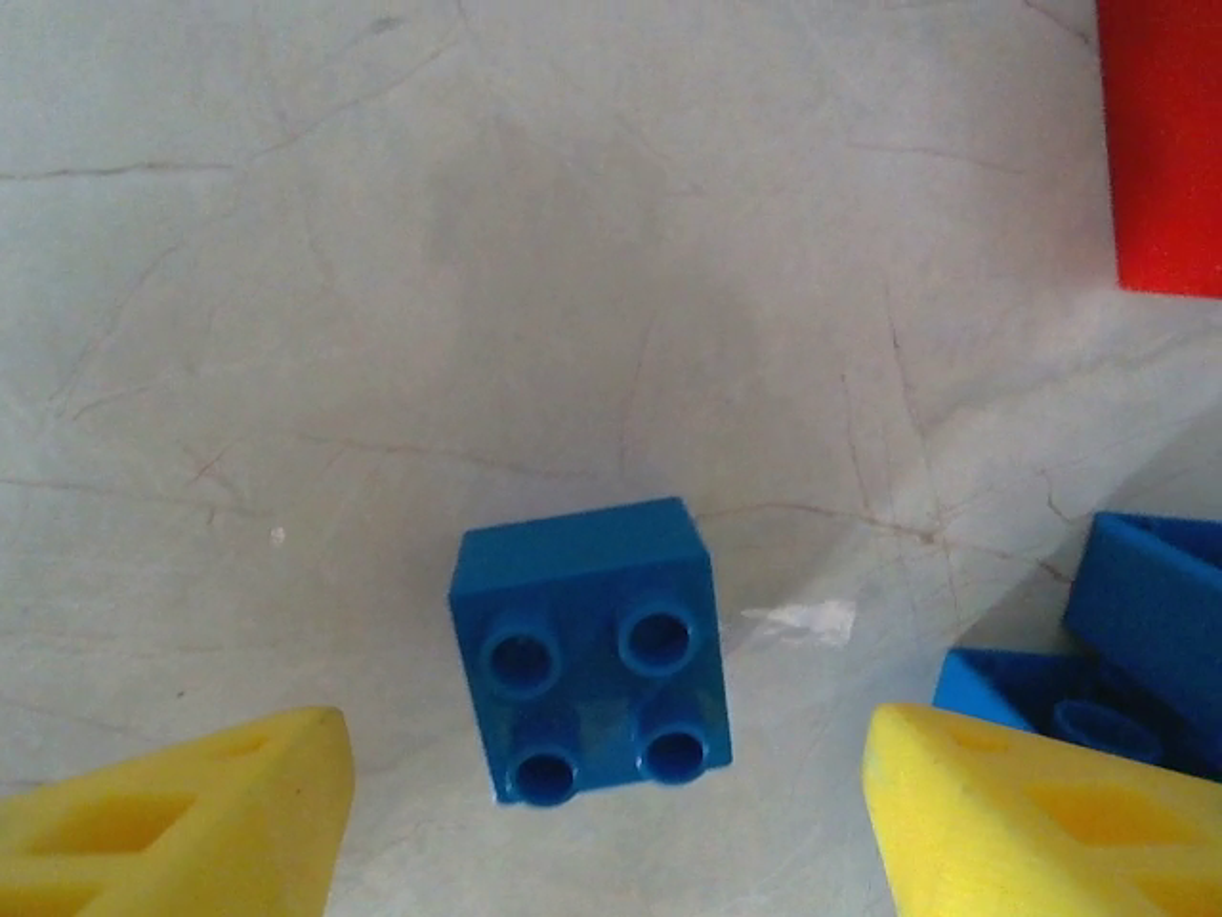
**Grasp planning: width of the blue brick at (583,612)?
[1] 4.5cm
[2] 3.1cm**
[2]

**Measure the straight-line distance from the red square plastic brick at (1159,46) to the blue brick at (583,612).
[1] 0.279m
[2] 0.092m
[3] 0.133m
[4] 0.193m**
[2]

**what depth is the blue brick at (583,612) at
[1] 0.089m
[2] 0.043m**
[1]

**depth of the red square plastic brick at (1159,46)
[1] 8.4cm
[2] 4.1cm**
[1]

